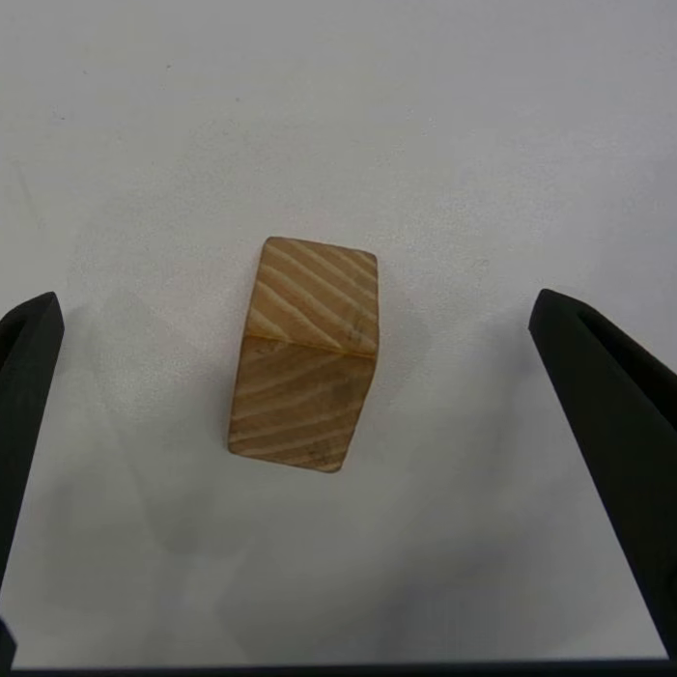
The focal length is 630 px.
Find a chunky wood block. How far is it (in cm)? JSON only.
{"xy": [313, 316], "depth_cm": 11.5}
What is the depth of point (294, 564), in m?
0.130
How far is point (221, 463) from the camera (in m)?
0.132
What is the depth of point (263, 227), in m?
0.135
